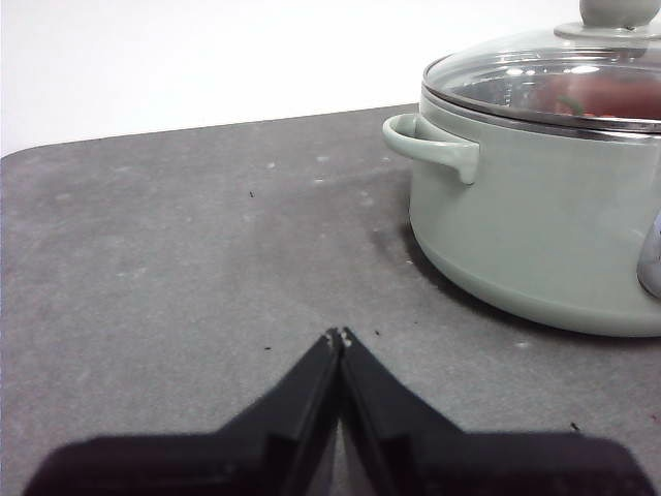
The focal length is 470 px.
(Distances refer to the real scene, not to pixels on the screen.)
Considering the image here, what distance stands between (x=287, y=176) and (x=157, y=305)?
25.2cm

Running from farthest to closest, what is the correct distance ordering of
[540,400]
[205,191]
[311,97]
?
1. [311,97]
2. [205,191]
3. [540,400]

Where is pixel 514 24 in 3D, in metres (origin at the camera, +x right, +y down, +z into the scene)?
(0.298, -0.379, 0.796)

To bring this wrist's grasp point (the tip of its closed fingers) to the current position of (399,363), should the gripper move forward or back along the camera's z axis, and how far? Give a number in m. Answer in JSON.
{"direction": "forward", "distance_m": 0.157}

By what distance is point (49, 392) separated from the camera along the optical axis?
0.930 feet

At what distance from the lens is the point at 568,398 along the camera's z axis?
261mm

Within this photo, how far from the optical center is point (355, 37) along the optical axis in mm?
740

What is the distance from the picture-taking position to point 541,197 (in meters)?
0.25

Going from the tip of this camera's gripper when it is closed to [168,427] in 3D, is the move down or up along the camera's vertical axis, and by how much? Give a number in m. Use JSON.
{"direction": "down", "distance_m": 0.071}

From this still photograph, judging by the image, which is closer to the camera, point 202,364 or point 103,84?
point 202,364

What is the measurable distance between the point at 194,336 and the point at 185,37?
1.718 feet

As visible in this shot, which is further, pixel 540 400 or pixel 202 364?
pixel 202 364

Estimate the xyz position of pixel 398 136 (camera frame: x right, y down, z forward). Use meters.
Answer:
(0.035, -0.066, 0.275)

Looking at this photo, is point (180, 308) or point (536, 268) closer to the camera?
point (536, 268)

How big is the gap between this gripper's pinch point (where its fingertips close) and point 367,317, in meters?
0.20

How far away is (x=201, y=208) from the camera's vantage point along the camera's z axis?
49.0 centimetres

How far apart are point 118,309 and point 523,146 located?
0.30 m

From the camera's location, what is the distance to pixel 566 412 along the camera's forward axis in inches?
9.98

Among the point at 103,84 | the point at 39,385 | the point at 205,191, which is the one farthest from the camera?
the point at 103,84

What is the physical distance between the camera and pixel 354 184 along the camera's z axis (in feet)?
1.72

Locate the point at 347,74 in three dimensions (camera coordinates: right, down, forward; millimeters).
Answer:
(15, -283, 765)

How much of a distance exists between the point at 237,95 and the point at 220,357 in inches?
21.23

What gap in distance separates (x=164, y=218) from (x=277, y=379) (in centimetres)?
25.8

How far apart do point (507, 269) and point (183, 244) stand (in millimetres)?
283

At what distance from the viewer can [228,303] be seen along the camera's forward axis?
350 mm

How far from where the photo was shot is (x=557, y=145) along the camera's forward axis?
0.23 meters

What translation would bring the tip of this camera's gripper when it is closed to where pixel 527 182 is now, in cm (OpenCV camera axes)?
(10.1, -6.2, 11.9)
